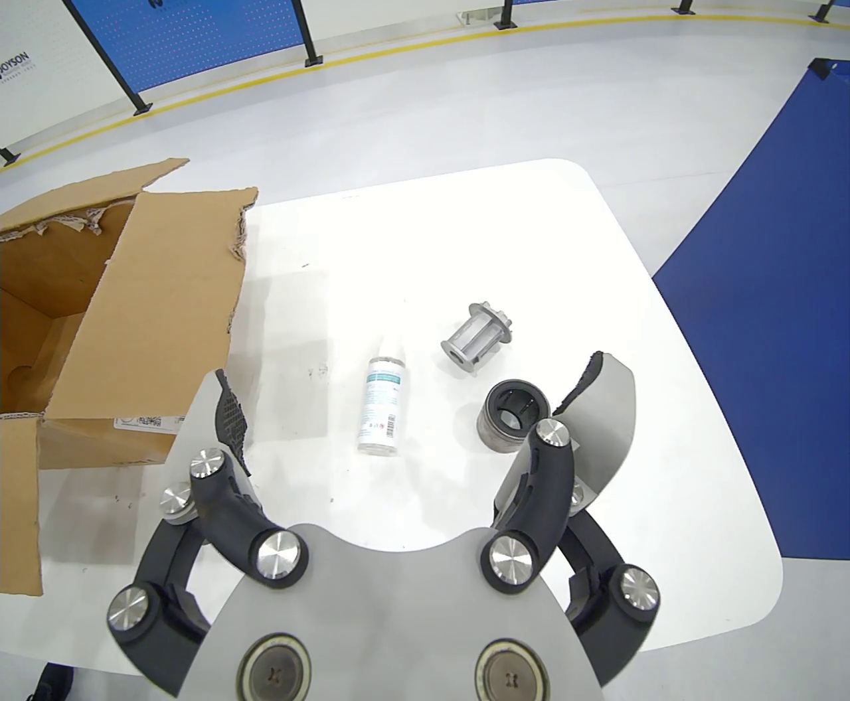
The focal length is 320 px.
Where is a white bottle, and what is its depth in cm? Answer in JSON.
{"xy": [382, 405], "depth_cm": 30.8}
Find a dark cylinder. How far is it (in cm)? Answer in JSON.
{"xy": [511, 415], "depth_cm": 28.2}
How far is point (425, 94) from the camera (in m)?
1.884
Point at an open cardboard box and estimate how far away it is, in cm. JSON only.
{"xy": [133, 312], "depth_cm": 24.3}
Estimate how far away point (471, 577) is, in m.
0.056
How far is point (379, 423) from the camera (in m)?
0.300
